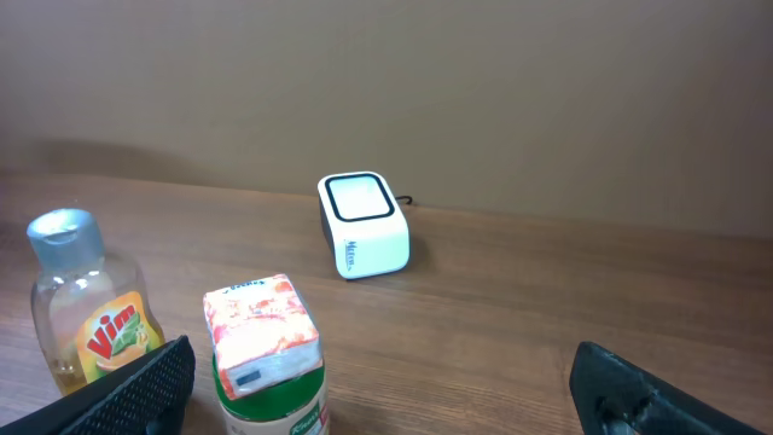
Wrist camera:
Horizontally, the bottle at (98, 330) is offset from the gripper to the left.
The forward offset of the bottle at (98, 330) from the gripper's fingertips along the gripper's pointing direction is 4.3 in.
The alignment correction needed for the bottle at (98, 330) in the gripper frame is 6.7 in left and 3.4 in down.
